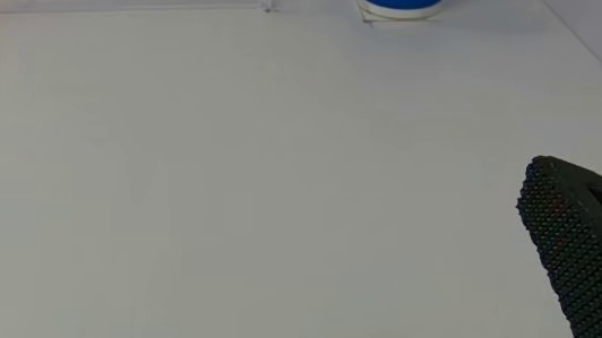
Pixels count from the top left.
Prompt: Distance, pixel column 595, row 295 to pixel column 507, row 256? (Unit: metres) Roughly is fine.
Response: 0.23 m

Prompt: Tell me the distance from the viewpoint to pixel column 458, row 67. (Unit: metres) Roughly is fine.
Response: 0.48 m

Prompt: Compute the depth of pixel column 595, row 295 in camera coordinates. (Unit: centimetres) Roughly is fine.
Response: 11 cm

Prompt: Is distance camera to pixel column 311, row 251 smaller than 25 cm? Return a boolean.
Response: false

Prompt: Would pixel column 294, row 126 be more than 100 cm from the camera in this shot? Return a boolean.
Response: false

